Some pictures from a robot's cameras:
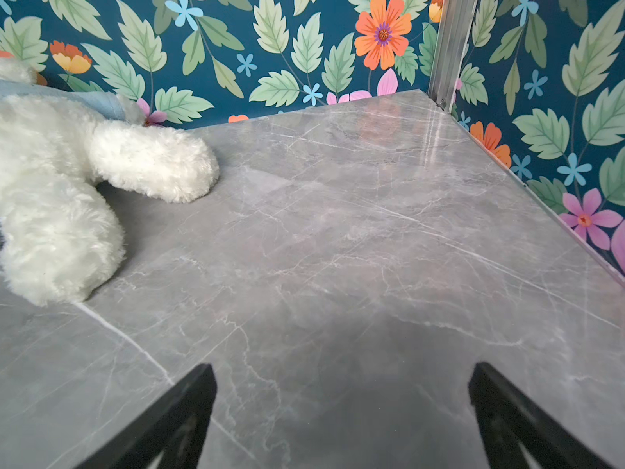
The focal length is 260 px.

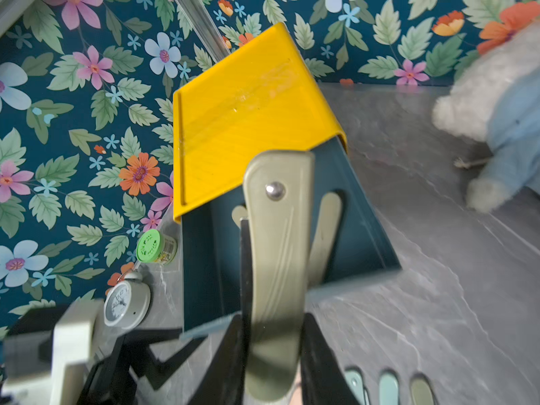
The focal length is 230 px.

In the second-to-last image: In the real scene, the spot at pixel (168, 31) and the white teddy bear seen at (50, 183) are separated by 22.9 cm, point to point.
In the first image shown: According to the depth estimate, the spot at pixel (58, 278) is 20.6 cm from the camera.
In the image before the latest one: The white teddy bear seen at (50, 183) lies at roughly 22.0 cm from the camera.
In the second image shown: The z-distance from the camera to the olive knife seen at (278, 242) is 7.0 cm.
